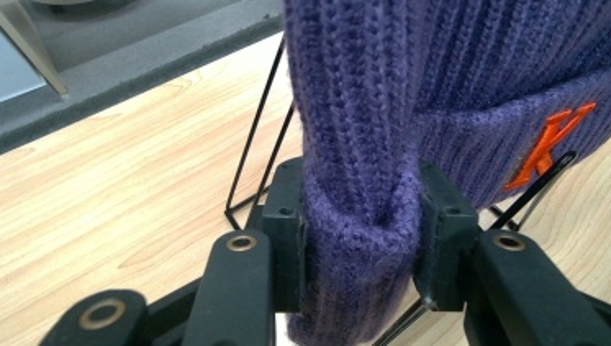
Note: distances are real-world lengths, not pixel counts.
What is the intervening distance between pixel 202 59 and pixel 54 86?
1.594 feet

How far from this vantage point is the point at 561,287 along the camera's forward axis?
0.163 ft

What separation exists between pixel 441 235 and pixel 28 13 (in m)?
1.979

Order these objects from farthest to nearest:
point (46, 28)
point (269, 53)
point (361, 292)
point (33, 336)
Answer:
point (46, 28) → point (269, 53) → point (33, 336) → point (361, 292)

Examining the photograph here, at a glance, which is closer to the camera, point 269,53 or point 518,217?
point 518,217

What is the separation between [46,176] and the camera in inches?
13.38

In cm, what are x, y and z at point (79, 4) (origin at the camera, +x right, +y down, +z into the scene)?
(-98.0, -73.3, 155.3)

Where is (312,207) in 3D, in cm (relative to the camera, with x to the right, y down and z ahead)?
(0.1, 0.7, 7.0)

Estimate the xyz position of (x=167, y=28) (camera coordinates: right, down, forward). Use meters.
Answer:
(-0.553, -0.581, 1.436)

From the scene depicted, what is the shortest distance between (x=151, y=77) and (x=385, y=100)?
137.8 cm

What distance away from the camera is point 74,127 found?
14.73 inches

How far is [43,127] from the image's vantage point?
1.172 metres

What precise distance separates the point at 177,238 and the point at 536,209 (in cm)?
30.6

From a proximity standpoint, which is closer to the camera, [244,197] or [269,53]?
[244,197]

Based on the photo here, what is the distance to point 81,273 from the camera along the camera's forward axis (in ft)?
0.941

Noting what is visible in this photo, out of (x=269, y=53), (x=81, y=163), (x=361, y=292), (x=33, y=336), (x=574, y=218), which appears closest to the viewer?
(x=361, y=292)

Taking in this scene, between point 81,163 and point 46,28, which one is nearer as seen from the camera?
point 81,163

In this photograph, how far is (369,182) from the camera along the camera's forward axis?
0.227 ft

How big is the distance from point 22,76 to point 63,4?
0.508 m

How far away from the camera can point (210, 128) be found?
1.197 ft

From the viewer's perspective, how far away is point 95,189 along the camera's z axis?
1.083 ft

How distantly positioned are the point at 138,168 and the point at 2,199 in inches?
4.66

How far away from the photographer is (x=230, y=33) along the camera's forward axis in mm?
1407
